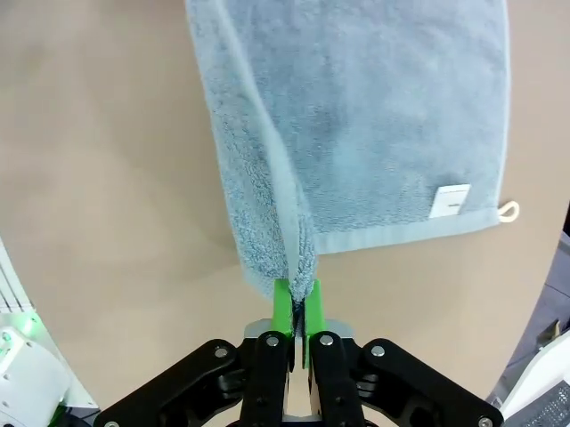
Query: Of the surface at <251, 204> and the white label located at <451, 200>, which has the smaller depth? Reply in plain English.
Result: Pretty sure it's the surface at <251, 204>.
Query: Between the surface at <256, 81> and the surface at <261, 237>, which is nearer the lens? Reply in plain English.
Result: Closer: the surface at <261, 237>
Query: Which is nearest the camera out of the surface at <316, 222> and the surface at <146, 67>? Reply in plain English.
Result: It's the surface at <146, 67>.
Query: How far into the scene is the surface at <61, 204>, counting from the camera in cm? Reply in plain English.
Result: It's 19.6 centimeters away.
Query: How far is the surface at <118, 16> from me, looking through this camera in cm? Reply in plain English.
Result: About 15.5 centimeters from the camera.
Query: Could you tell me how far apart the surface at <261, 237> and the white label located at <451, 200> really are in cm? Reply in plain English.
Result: Best guess: 18.5 centimeters.
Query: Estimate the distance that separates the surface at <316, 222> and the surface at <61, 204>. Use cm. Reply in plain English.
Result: About 19.0 centimeters apart.
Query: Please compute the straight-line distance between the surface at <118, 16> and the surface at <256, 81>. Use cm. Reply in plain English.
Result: 10.3 centimeters or so.
